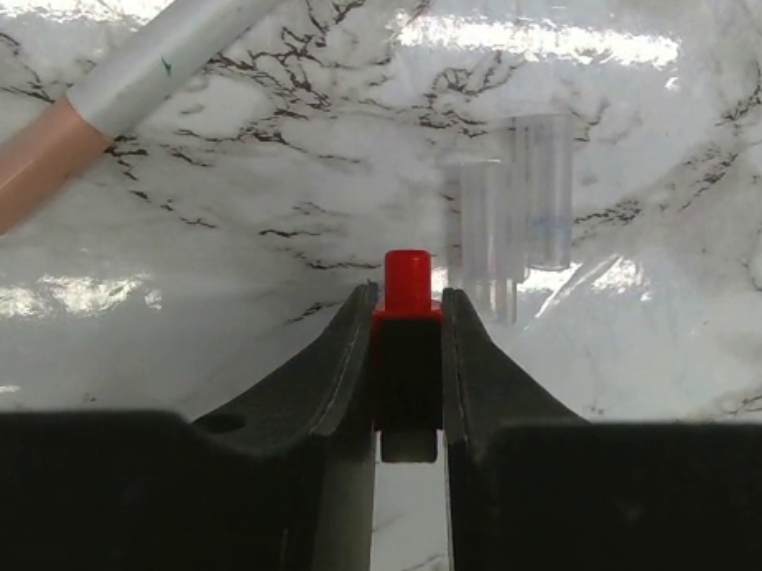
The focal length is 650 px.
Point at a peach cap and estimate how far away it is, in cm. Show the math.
Location: (60, 143)
Edges: (6, 144), (48, 196)
Apparent size = sqrt((48 - 6)**2 + (196 - 144)**2) = 67 px
Real size ~ 1.2 cm
Depth = focal length * real size / apparent size = 650 * 1.2 / 67 = 11.6 cm
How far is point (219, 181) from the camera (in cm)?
14.5
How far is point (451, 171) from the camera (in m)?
0.162
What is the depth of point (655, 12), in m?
0.172
